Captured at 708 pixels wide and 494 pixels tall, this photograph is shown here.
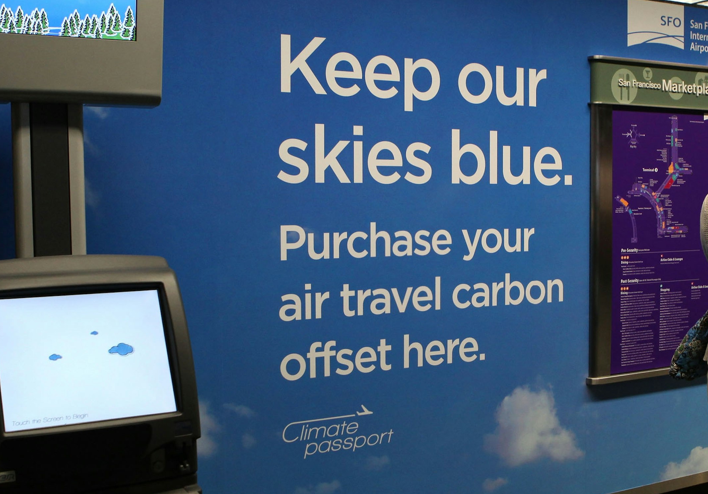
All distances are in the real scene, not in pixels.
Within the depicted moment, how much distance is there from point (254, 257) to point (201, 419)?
56 centimetres

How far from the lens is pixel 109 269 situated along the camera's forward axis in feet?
6.21

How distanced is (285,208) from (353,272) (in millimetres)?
343

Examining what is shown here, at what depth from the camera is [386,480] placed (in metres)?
3.09

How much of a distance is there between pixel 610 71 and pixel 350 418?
1.77 m

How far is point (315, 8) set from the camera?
114 inches

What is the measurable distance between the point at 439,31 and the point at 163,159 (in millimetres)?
1145

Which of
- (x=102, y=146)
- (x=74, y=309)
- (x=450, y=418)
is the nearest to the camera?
(x=74, y=309)

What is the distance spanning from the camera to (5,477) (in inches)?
66.3

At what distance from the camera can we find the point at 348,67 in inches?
117

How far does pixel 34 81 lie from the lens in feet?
6.21

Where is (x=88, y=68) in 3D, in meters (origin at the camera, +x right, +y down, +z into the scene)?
(-0.60, -0.40, 1.94)

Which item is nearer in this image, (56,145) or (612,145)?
(56,145)

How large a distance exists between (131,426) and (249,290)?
3.50ft

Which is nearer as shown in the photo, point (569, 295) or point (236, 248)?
point (236, 248)

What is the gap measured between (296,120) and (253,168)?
0.23 m

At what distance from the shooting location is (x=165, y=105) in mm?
2672

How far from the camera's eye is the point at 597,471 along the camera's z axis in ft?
11.6

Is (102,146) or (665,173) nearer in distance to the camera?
(102,146)

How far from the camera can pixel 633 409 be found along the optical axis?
3597 millimetres

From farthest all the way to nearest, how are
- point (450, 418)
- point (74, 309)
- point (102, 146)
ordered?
1. point (450, 418)
2. point (102, 146)
3. point (74, 309)

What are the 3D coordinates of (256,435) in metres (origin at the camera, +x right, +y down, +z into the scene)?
(-0.33, 0.63, 2.85)

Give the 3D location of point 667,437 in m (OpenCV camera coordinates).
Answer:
(1.40, 0.85, 3.69)
